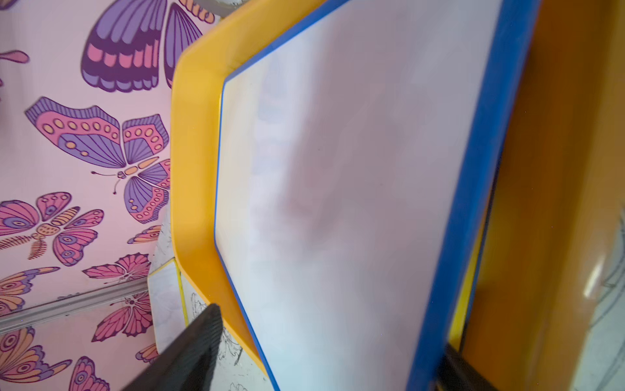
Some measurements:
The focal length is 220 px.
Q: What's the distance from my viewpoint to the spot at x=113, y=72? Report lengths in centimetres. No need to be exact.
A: 33
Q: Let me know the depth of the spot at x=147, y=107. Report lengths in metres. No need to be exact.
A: 0.39
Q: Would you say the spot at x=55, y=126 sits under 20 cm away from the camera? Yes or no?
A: no
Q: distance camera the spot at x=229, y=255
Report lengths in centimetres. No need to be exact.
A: 26
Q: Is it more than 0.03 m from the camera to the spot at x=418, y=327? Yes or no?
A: yes
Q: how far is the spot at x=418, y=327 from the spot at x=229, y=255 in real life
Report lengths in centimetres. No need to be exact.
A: 22
